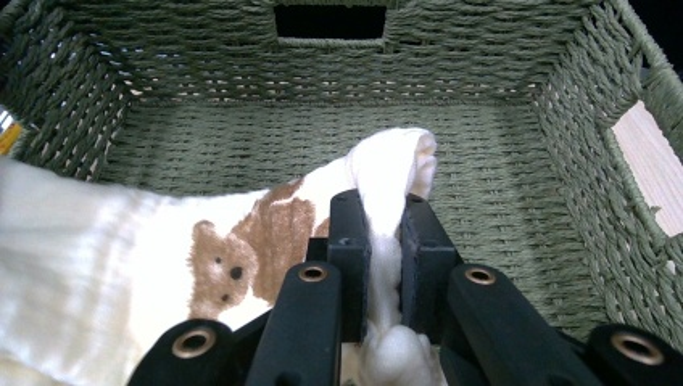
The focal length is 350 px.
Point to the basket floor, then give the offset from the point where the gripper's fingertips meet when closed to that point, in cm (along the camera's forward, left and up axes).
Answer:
(322,153), offset (18.6, 2.4, 4.0)

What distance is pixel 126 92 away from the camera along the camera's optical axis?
0.31m

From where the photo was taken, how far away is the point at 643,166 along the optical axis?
300 mm

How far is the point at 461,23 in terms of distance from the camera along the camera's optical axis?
0.26m

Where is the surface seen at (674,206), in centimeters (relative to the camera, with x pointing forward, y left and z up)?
(28.0, -26.8, -1.1)

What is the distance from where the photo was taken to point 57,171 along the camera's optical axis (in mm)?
240

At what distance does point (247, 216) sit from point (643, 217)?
0.22 m

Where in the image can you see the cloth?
(103,266)

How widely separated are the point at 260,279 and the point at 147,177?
230mm

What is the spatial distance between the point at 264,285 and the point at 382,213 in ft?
0.13

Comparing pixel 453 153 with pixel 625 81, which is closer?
pixel 625 81

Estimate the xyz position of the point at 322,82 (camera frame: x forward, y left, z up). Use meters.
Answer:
(0.307, 0.016, 0.097)

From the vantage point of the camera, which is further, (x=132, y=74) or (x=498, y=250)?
(x=132, y=74)

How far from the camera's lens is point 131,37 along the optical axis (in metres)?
0.27

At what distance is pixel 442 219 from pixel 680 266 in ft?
0.44

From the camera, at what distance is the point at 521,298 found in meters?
0.06

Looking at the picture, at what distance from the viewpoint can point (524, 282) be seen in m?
0.24

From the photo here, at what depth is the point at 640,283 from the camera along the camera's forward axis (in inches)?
7.92

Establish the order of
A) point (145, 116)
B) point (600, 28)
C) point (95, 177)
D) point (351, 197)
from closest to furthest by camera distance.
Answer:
point (351, 197)
point (600, 28)
point (95, 177)
point (145, 116)
